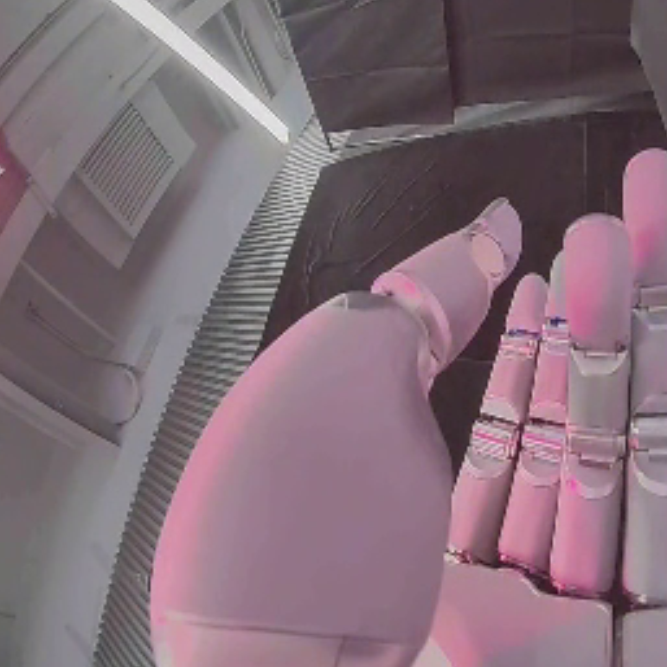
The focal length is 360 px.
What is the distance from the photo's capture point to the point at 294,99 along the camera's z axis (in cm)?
218.7

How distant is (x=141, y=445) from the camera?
1.372 meters

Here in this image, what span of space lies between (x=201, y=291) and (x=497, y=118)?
4.485 ft

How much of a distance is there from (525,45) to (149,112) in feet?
6.183

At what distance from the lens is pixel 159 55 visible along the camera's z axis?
139.5cm

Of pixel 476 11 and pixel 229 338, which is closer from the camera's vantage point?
pixel 476 11

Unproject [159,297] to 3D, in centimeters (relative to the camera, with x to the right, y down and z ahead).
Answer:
(-88.1, -14.9, 171.8)

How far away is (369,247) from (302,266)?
0.897 feet

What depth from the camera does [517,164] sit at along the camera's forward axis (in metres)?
0.915

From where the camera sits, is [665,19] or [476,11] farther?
[476,11]

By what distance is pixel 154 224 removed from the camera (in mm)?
1912

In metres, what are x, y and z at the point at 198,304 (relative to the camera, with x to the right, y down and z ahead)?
(-0.616, -0.105, 1.587)

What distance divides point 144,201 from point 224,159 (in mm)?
538

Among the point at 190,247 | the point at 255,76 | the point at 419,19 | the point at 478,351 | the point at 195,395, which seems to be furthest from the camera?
the point at 255,76

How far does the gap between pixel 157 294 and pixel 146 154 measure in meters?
0.643

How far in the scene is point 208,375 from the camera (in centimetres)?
131.7

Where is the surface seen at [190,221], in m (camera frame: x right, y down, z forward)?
(-0.803, -0.488, 1.901)

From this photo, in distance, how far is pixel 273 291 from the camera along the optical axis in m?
1.308

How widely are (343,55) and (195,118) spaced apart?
1.311 m

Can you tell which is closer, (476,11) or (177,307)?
(476,11)

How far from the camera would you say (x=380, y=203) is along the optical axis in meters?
1.174

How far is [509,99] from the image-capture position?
1020mm

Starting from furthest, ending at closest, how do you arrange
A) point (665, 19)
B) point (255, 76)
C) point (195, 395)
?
point (255, 76) > point (195, 395) > point (665, 19)
